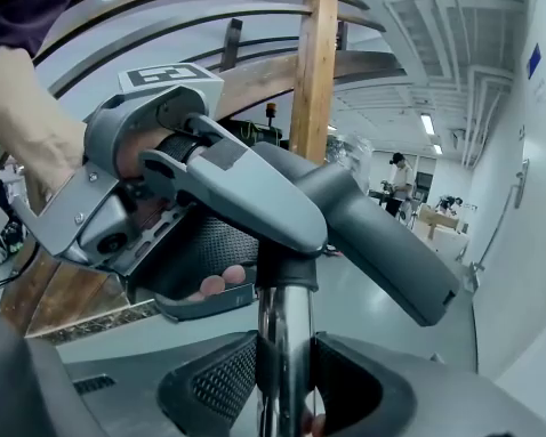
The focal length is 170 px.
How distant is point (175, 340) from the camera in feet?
2.011

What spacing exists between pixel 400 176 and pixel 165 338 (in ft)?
12.265

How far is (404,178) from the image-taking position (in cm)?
257.0

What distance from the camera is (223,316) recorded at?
31.60 inches

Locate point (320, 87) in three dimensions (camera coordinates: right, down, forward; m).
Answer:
(0.239, -0.722, 0.812)

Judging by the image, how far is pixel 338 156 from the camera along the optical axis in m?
1.349

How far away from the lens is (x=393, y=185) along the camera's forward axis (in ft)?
9.144

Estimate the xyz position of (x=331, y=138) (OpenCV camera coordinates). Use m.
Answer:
(0.474, -0.676, 1.335)

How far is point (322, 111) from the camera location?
87.0 cm

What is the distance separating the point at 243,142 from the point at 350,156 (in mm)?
867

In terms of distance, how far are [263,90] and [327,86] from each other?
356 mm

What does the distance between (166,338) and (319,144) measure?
49.91 inches

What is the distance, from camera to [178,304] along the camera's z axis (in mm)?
699

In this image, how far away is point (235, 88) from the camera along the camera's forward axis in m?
0.736

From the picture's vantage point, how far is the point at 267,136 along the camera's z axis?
4.505 ft

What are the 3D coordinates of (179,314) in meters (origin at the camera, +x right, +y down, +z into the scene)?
(-0.467, 0.453, 0.709)
